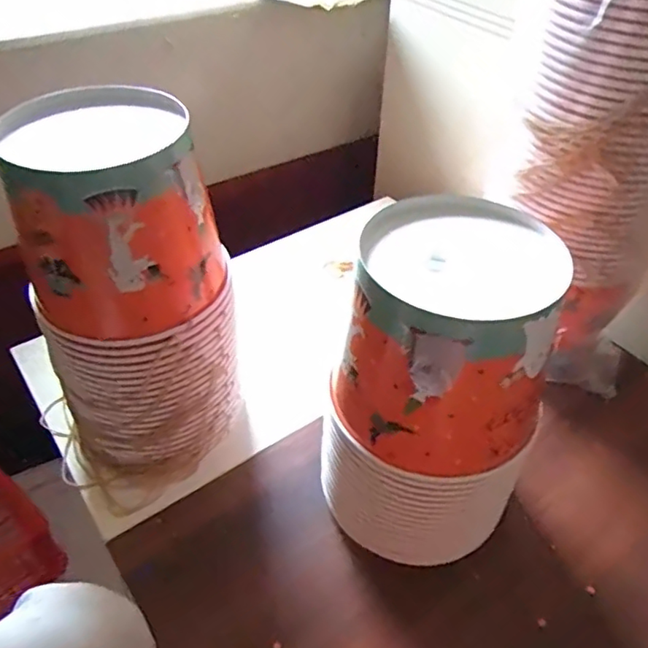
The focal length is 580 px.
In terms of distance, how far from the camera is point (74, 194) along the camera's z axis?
1.156 ft

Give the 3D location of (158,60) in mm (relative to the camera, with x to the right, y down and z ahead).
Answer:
(-228, -363, 797)

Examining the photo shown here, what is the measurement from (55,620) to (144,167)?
0.965ft

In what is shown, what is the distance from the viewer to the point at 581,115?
1.493 ft

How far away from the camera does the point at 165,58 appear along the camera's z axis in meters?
0.802

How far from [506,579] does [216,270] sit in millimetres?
340

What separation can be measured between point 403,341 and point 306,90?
812 millimetres

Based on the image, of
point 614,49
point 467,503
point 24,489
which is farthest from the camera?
point 24,489

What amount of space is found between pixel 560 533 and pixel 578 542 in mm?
16

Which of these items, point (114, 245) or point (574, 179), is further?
point (574, 179)

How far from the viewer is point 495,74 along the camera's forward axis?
3.338 ft

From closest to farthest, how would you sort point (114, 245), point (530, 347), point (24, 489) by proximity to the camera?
point (530, 347) → point (114, 245) → point (24, 489)

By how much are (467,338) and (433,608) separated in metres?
0.253

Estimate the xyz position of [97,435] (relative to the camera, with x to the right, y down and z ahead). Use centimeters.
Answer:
(-19.9, 9.7, 50.2)

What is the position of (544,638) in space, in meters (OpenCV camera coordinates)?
(0.166, 0.238, 0.439)

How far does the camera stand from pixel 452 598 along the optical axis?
1.509ft

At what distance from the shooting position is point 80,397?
477mm

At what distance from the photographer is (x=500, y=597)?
0.458 metres

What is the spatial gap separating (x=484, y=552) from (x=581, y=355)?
0.767ft

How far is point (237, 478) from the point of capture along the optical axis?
53.9cm

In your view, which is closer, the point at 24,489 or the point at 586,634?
the point at 586,634

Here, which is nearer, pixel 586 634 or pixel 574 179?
pixel 586 634

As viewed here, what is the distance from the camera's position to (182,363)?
0.463 metres
